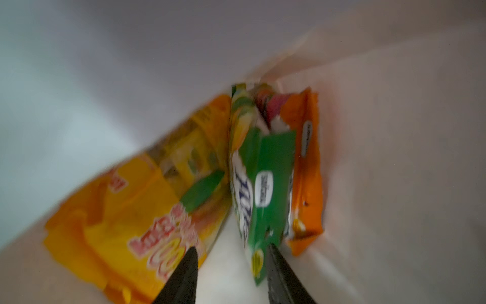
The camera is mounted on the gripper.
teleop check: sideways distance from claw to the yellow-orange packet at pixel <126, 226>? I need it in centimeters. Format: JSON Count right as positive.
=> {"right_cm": -7.1}
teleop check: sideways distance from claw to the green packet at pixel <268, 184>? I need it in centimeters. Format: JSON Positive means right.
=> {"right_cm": 2.8}
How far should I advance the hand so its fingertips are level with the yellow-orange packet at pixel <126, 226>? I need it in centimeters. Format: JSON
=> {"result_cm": 2.2}
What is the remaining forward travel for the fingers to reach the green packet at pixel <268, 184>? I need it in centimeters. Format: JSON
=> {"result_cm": 4.0}
